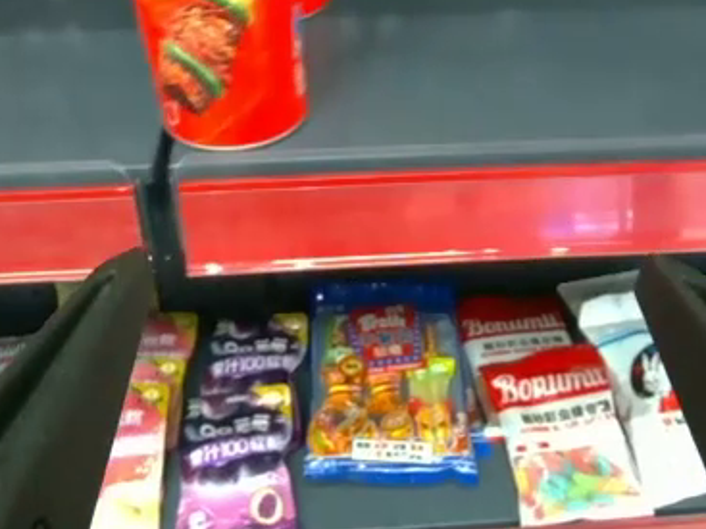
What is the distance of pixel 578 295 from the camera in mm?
677

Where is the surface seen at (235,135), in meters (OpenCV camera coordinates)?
(-0.047, -0.051, 0.254)

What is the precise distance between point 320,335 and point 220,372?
108 millimetres

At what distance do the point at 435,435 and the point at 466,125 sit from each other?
37.5 centimetres

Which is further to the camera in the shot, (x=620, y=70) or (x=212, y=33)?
(x=620, y=70)

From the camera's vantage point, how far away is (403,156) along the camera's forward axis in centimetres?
25.2

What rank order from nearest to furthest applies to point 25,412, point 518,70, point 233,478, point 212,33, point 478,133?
1. point 25,412
2. point 212,33
3. point 478,133
4. point 518,70
5. point 233,478

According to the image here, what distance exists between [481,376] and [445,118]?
1.309 ft

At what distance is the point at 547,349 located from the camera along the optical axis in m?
0.643

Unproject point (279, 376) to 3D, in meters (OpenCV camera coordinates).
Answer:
(-0.074, 0.113, 0.631)

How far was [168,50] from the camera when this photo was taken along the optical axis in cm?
23.7

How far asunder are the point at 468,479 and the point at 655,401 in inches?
8.01

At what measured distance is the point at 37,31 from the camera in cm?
34.1

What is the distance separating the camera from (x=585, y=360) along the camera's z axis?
0.624 meters

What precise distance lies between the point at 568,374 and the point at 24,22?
530 mm

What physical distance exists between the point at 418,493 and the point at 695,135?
0.407m

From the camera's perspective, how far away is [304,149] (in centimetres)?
25.7

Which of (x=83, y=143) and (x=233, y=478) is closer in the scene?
(x=83, y=143)

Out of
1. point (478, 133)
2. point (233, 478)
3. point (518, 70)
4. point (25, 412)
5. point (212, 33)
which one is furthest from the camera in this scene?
point (233, 478)

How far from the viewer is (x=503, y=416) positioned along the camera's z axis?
1.963 ft

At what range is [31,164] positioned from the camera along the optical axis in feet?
0.827

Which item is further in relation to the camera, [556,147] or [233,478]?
[233,478]

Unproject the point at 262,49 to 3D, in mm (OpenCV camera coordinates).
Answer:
(-33, -79, 236)
